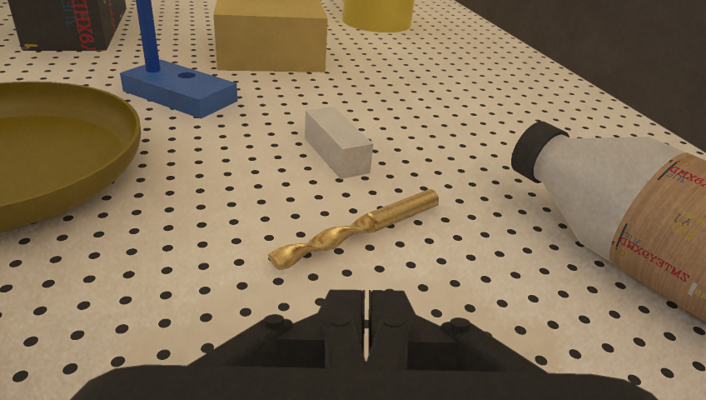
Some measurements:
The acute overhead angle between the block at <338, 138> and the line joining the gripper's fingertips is 61 degrees.
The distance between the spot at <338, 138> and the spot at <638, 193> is 15.1 cm.
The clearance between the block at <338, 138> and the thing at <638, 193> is 7.4 cm.
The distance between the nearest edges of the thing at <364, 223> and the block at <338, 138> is 3.7 cm.
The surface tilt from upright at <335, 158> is 0 degrees.
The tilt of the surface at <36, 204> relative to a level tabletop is 84 degrees.
